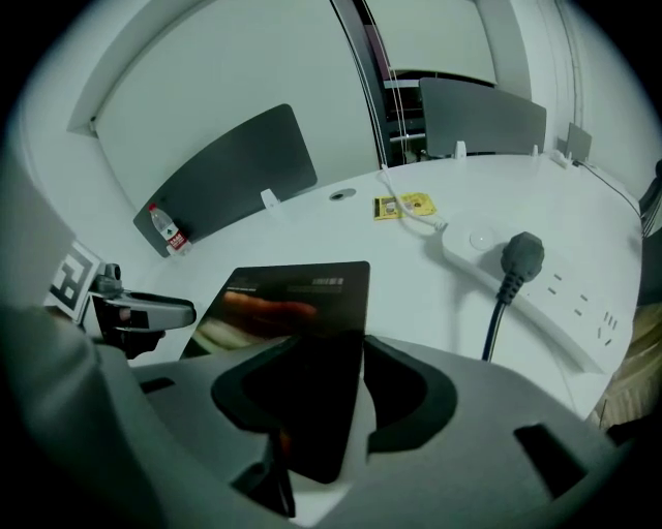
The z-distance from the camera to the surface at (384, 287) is 15.0 cm.
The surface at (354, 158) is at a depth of 54.8 cm.
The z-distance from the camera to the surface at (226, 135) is 29.8 cm.
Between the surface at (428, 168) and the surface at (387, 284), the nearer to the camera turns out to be the surface at (387, 284).
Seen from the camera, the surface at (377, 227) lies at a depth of 22.4 cm.
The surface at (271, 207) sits 44.8 cm from the camera.
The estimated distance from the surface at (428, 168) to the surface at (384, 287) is 40.0 cm.
